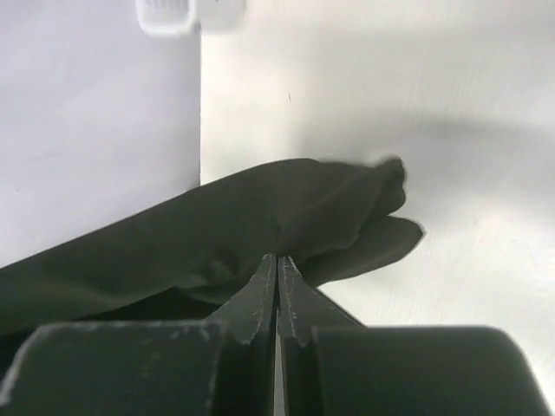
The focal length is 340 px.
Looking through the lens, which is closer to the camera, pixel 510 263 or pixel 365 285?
pixel 510 263

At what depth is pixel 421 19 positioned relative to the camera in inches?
12.91

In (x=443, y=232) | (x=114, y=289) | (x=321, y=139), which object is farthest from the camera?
(x=321, y=139)

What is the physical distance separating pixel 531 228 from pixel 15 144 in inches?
31.27

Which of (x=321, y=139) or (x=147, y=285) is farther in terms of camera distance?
(x=321, y=139)

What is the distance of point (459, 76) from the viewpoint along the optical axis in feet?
1.020

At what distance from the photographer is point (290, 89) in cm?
49.7

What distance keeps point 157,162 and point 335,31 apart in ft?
1.790

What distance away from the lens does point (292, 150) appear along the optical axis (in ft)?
1.689

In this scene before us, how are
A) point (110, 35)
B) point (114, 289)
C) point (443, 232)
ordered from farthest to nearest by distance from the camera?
point (110, 35) → point (443, 232) → point (114, 289)

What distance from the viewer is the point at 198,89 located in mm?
788

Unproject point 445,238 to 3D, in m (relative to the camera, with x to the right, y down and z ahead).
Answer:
(0.173, 0.027, 0.349)

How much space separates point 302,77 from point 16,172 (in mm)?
574

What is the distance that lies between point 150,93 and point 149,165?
168 millimetres

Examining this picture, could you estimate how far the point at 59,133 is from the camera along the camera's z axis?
25.95 inches

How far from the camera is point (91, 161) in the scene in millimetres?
718

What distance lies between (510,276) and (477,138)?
0.130 m

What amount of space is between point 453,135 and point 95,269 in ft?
1.104

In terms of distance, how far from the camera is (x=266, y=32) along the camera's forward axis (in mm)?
515

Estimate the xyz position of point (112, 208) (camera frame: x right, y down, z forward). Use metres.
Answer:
(-0.391, -0.010, 0.792)

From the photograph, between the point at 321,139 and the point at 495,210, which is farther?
the point at 321,139

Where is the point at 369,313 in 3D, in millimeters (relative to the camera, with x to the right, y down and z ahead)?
(122, 134, 450)

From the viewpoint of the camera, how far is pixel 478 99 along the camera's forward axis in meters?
0.301
